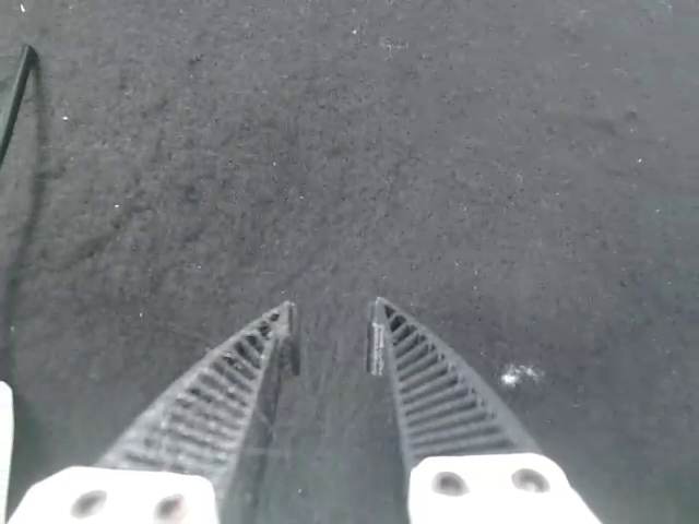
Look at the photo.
Prompt: Does the gap between the lens and the spot at <511, 60> exceed 400 millimeters? Reply YES or NO.
Response: NO

Prompt: distance camera the spot at <228, 86>
Measure in mm. Digits only.
Response: 202

Prompt: The spot at <672, 131> is how far from the camera? Measure in mm. Digits only.
Response: 192

Prompt: The spot at <505, 106> — depth? Measure in mm. Digits only.
Response: 197

